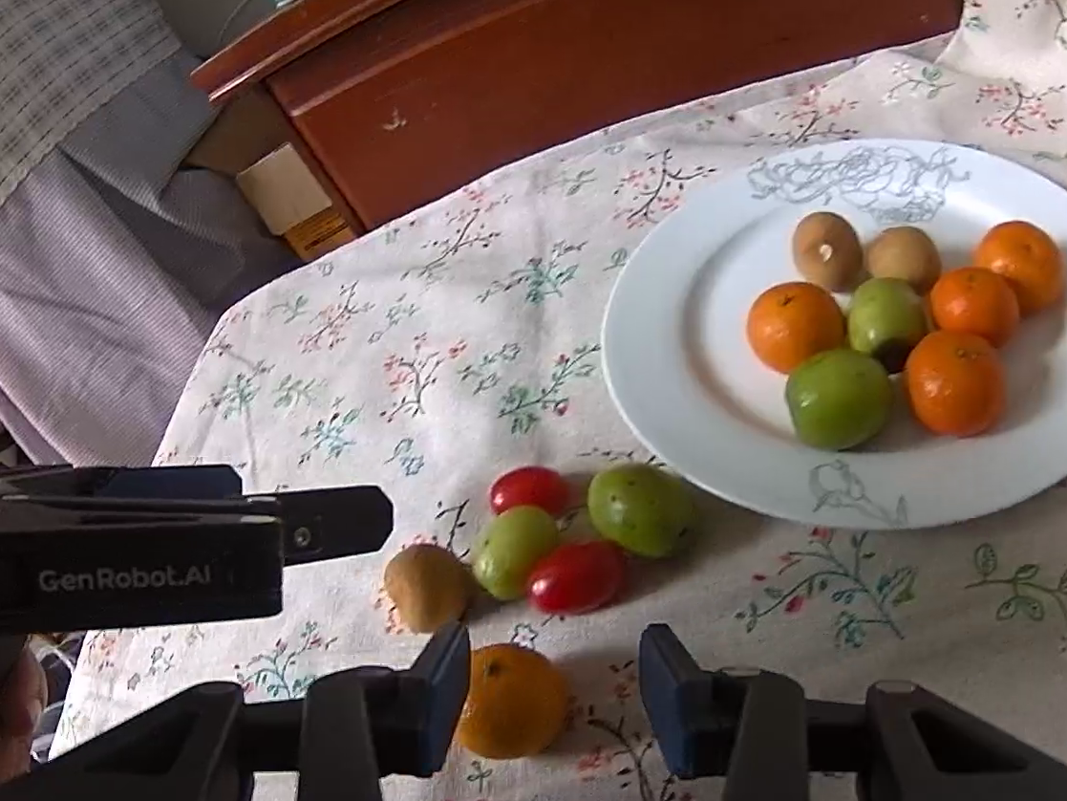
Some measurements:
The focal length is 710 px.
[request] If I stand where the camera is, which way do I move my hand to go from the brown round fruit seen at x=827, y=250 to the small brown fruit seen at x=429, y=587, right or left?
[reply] left
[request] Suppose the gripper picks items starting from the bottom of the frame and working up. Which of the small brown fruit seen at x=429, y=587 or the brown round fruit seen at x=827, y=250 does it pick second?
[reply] the brown round fruit
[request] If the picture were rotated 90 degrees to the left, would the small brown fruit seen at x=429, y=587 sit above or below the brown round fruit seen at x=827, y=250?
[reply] below
